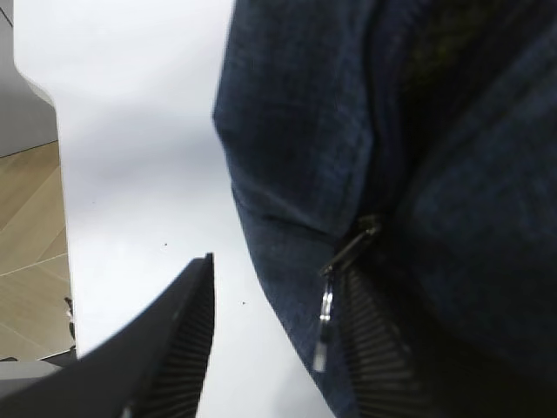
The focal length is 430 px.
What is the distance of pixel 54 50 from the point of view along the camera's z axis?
1.024ft

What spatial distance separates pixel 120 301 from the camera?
0.204 m

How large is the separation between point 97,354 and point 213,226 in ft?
0.491

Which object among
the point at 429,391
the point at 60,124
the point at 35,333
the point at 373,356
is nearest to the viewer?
the point at 429,391

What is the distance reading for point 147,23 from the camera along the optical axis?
321mm

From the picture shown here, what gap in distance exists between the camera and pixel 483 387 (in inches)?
2.42

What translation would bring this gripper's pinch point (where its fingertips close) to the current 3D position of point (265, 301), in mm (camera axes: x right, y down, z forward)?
(-6, 25, 77)

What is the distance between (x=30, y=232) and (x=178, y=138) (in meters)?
1.099

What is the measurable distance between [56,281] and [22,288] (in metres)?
0.088

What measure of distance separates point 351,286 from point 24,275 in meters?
1.203

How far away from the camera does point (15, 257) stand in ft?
3.688

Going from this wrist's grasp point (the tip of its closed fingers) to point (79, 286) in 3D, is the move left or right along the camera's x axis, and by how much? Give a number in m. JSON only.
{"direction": "left", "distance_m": 0.097}

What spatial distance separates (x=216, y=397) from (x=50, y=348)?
97.6cm

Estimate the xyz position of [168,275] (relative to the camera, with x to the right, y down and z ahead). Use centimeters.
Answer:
(-5.5, 4.0, 20.9)

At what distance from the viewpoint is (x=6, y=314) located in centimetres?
104.1

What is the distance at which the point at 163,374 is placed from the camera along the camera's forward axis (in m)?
0.074

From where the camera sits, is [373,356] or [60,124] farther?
[60,124]

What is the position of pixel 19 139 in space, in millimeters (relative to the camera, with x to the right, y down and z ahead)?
(-745, -154, 1230)

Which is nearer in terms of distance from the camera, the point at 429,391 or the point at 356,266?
the point at 429,391

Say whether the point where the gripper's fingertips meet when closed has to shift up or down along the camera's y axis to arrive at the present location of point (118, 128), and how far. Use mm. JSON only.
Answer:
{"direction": "up", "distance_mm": 66}

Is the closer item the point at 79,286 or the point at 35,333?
the point at 79,286

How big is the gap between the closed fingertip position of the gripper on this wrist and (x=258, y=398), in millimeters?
83

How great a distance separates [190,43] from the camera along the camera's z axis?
30.5 centimetres

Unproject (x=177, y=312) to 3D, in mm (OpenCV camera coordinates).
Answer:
(-21, 24, 87)

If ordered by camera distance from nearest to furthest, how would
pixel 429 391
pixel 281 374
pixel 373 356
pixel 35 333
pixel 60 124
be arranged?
1. pixel 429 391
2. pixel 373 356
3. pixel 281 374
4. pixel 60 124
5. pixel 35 333

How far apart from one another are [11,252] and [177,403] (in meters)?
1.260

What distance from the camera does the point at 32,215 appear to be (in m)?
1.187
